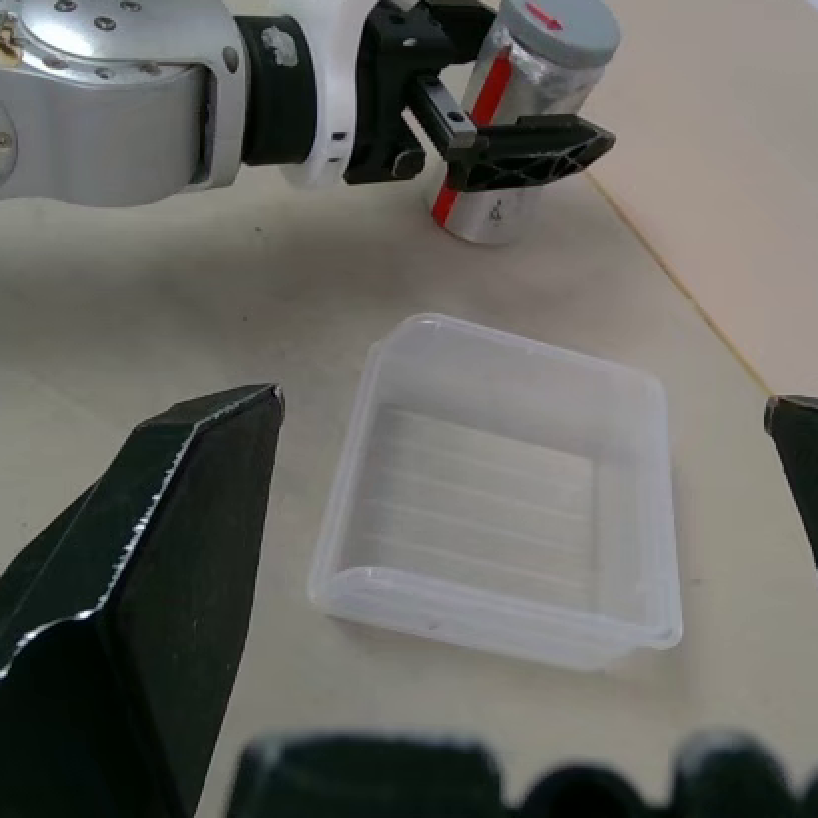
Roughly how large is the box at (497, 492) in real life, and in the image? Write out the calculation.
Real size: about 12.0 cm
Opposite edges: (341, 455), (675, 535)
Apparent size = sqrt((675 - 341)^2 + (535 - 455)^2) = 343 px
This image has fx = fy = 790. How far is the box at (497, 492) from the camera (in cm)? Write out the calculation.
Distance from the camera = focal length * real size / apparent size = 790 * 12.0 / 343 = 27.6 cm
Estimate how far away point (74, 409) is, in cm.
26.6
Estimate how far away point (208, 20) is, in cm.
23.6
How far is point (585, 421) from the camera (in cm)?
31.7
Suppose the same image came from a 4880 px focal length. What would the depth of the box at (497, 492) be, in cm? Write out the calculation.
Distance from the camera = focal length * real size / apparent size = 4880 * 12.0 / 343 = 170.7 cm
